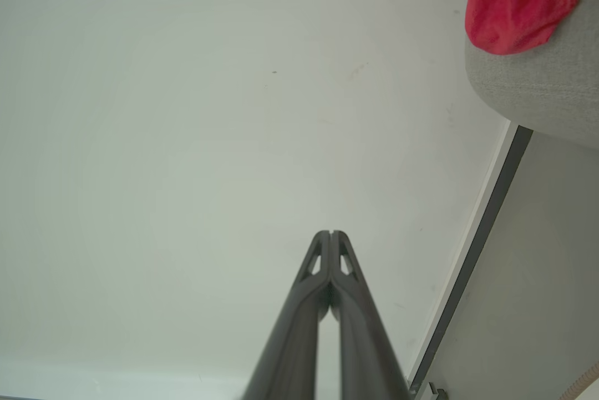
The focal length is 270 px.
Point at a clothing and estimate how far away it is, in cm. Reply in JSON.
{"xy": [512, 25], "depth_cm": 18.9}
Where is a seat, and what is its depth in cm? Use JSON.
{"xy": [590, 89], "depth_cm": 17.9}
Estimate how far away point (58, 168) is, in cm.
60.3
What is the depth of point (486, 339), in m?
0.739
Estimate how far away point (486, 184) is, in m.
0.671
